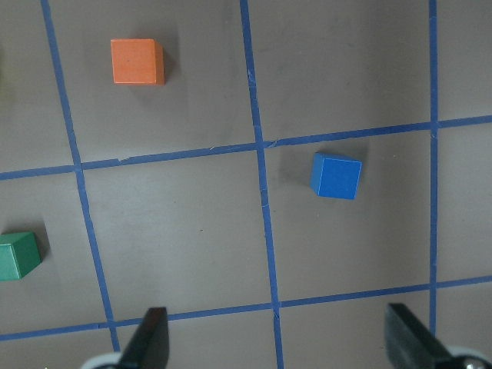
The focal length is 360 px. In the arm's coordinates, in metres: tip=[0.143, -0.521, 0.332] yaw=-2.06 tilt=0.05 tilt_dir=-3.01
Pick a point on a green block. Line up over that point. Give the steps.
Green block: at (19, 254)
Going straight down, the gripper lands at: (249, 189)
Offset right in the image ≈ -0.303 m
Offset up in the image ≈ -0.071 m
Image right, in the arm's axes = (cos(yaw), sin(yaw)) = (cos(-2.06), sin(-2.06)) = (-0.470, -0.883)
Image up, in the arm's axes = (-sin(yaw), cos(yaw)) = (0.883, -0.470)
Move = offset right × image right + offset up × image up = -0.303 × (-0.470, -0.883) + (-0.071) × (0.883, -0.470) = (0.080, 0.301) m
New position = tip + move = (0.143, -0.521) + (0.080, 0.301) = (0.223, -0.220) m
Distance to move = √(0.080² + 0.301²) = 0.311 m
Lined up before the move (within 0.02 m)? 0.311 ≥ 0.02, so no
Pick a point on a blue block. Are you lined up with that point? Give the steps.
Blue block: at (335, 174)
Going straight down, the gripper lands at: (249, 189)
Offset right in the image ≈ 0.106 m
Offset up in the image ≈ 0.025 m
Image right, in the arm's axes = (cos(yaw), sin(yaw)) = (cos(-2.06), sin(-2.06)) = (-0.470, -0.883)
Image up, in the arm's axes = (-sin(yaw), cos(yaw)) = (0.883, -0.470)
Move = offset right × image right + offset up × image up = 0.106 × (-0.470, -0.883) + 0.025 × (0.883, -0.470) = (-0.028, -0.105) m
New position = tip + move = (0.143, -0.521) + (-0.028, -0.105) = (0.115, -0.626) m
Distance to move = √((-0.028)² + (-0.105)²) = 0.109 m
Lined up (within 0.02 m)? 0.109 ≥ 0.02, so no
